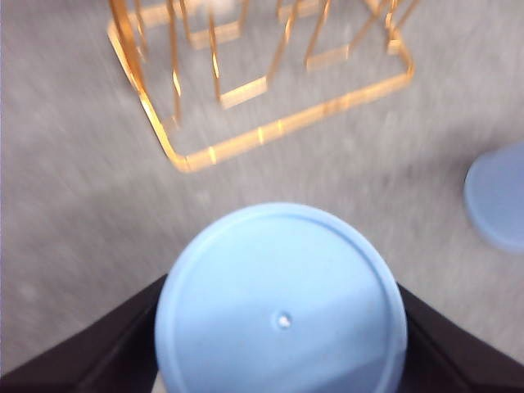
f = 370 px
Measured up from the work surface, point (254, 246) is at 18 centimetres.
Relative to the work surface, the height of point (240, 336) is 18 centimetres.
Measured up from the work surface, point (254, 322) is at 18 centimetres.
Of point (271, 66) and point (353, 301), point (353, 301) is higher.
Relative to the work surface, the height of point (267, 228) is 18 centimetres.
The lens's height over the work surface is 27 centimetres.
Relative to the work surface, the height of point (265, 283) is 18 centimetres.
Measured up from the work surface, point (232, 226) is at 18 centimetres.
